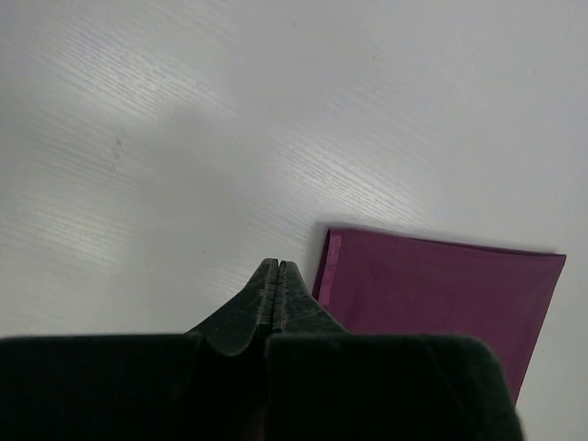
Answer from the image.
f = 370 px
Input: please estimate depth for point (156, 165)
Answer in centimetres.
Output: 23.4 cm
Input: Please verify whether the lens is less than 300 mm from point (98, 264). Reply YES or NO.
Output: YES
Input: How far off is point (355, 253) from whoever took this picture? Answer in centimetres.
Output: 28.5 cm
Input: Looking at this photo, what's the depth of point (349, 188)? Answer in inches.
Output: 10.9 in
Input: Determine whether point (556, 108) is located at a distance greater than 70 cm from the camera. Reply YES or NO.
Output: NO
